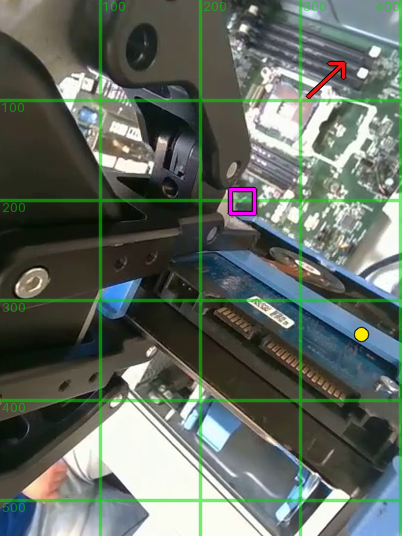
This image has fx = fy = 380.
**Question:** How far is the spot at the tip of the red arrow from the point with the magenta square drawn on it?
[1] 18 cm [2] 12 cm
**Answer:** 1

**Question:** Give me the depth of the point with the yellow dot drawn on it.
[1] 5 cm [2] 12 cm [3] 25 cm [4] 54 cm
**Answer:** 2

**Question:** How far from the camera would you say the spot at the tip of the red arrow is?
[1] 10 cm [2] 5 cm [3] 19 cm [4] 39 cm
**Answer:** 4

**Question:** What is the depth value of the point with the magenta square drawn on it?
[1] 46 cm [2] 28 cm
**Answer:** 1

